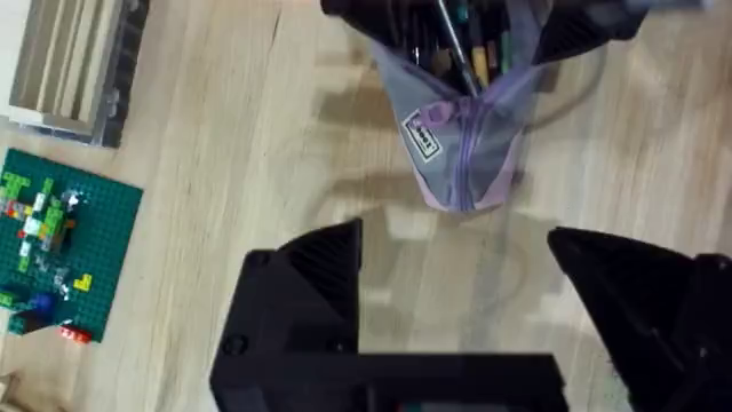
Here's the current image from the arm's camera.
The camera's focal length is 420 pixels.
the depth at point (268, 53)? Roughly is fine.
~40 cm.
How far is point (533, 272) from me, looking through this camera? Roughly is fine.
~36 cm.
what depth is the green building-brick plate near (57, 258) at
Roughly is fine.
~43 cm.
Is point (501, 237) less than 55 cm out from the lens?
Yep.
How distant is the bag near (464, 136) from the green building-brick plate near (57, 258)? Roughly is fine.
~42 cm.
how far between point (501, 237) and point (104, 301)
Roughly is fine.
~40 cm.
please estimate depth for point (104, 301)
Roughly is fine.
~42 cm.
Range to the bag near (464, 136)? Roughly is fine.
~31 cm.
